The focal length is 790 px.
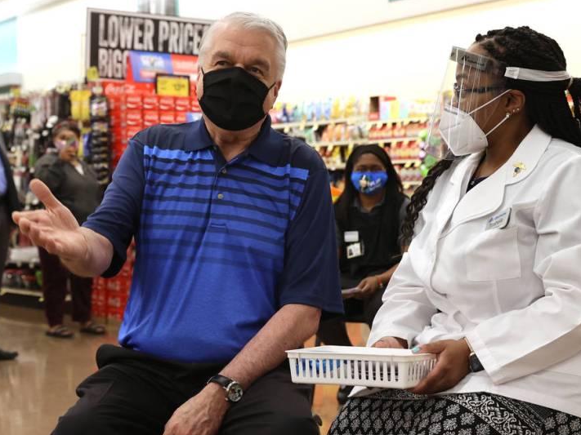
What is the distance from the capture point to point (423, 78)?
37.6ft

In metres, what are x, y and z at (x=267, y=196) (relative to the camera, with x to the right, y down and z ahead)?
(-0.06, -0.05, 1.97)

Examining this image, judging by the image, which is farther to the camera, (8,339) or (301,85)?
(301,85)

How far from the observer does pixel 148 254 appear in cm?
196

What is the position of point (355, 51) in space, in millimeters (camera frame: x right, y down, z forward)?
(1027, -2602, 12423)

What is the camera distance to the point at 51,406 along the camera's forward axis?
4.32m

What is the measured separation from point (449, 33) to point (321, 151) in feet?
8.12

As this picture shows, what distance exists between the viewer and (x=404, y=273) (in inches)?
80.4

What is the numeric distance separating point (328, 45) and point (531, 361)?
38.2 feet

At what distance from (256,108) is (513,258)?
28.8 inches

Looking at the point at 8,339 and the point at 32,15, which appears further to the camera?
the point at 32,15

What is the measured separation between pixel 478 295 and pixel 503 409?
0.27 metres

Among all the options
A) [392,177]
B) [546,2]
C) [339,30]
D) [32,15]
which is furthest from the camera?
[32,15]

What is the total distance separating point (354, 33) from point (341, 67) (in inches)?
23.6

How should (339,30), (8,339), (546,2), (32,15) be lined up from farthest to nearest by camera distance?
(32,15) → (339,30) → (546,2) → (8,339)

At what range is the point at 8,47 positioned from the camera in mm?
18511

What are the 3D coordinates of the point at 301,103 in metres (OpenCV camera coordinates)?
(0.16, -1.68, 11.66)

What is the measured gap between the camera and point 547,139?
1.82 metres

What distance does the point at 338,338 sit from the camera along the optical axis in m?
4.03

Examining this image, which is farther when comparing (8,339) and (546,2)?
(546,2)

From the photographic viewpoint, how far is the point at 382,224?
13.8ft

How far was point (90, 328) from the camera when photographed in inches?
260

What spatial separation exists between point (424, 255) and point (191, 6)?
1289 centimetres
